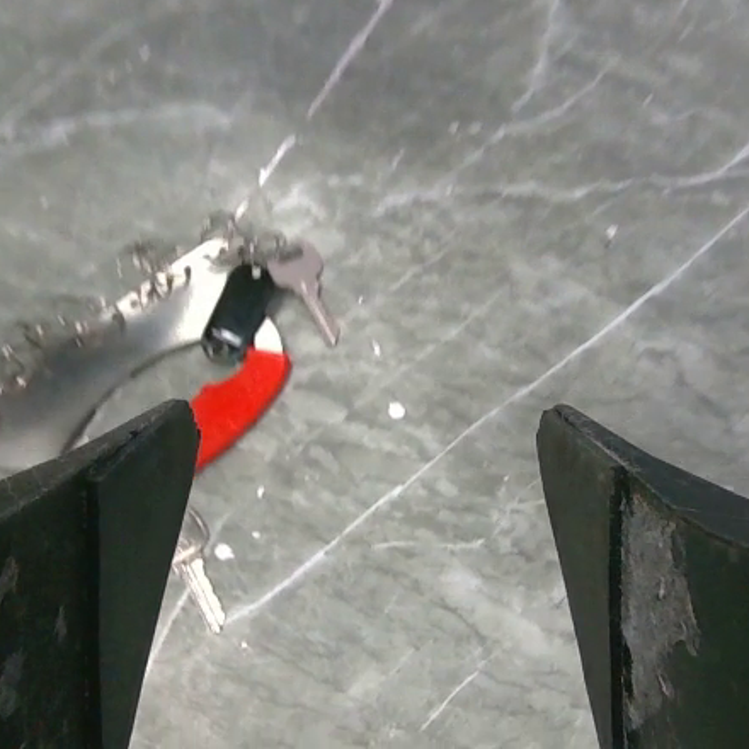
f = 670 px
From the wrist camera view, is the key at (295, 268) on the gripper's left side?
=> Yes
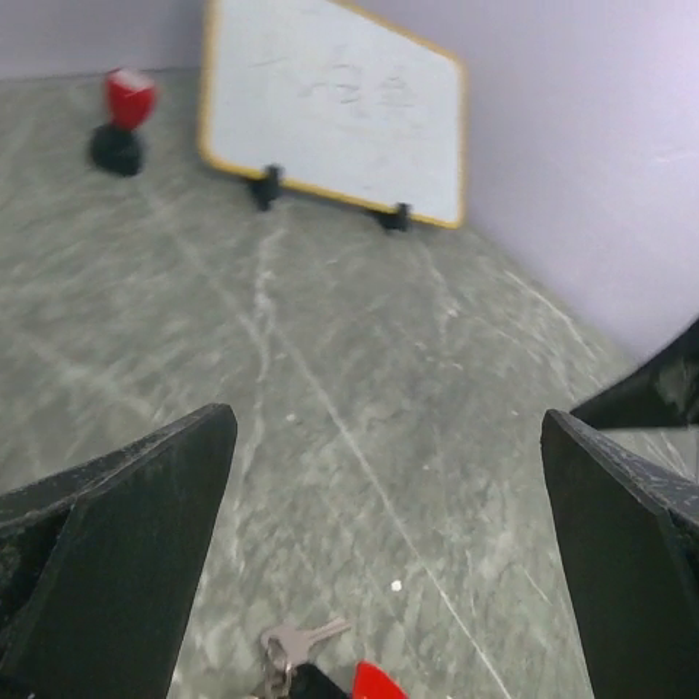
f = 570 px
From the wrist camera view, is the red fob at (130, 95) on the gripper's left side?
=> Yes
